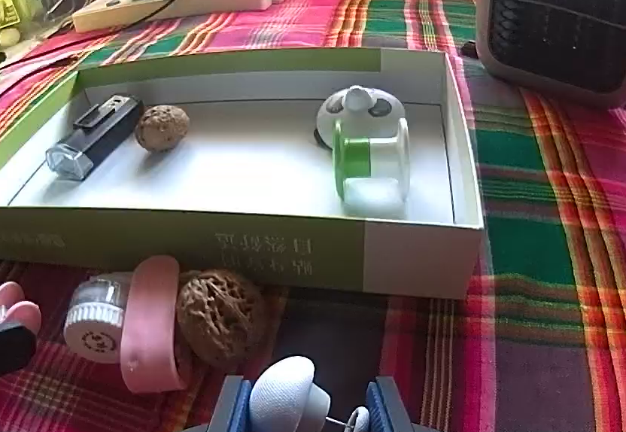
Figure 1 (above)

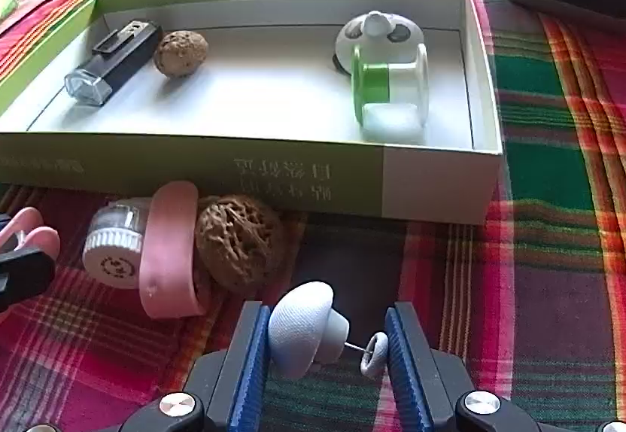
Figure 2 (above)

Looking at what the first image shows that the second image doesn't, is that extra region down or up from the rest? Up.
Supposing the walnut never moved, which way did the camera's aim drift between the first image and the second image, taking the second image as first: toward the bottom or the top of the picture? The top.
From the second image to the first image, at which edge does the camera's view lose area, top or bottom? Bottom.
